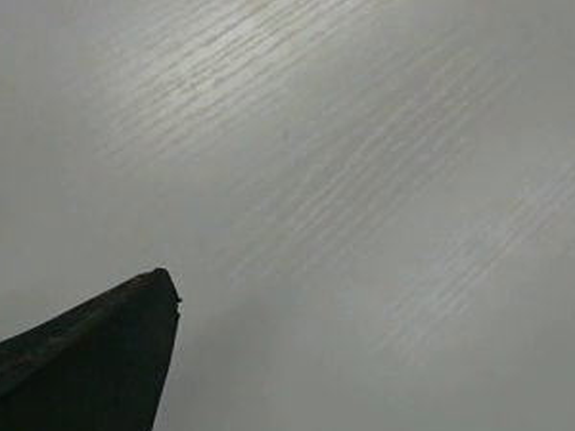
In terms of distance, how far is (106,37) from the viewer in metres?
0.275

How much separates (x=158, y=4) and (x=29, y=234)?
0.092 meters

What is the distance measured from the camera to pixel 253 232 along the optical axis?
29.3 centimetres

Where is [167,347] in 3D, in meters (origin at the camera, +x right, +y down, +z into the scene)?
(-0.023, 0.026, 0.155)

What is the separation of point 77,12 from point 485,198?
176mm

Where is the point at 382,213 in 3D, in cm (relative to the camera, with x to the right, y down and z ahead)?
(3.9, -0.1, 30.7)

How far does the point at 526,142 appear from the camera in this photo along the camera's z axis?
326 millimetres

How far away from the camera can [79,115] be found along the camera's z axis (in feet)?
0.900

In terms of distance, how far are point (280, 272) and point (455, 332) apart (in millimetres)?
83

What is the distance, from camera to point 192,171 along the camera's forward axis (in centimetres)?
28.6

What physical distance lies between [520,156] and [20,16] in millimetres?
204

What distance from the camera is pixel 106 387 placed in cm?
12.5

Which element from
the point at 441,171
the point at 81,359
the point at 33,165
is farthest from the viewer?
the point at 441,171

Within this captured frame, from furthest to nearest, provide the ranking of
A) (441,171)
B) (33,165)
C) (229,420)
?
1. (441,171)
2. (229,420)
3. (33,165)

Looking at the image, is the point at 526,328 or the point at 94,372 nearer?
the point at 94,372

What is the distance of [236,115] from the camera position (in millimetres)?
289

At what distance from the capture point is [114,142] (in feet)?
0.912

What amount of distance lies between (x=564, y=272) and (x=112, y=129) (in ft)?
0.673

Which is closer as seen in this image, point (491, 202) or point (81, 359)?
point (81, 359)

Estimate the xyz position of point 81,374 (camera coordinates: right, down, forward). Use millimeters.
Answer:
(-29, 23, 117)

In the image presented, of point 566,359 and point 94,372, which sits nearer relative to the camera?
point 94,372

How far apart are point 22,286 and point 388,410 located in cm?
14.8

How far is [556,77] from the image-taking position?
32.9cm
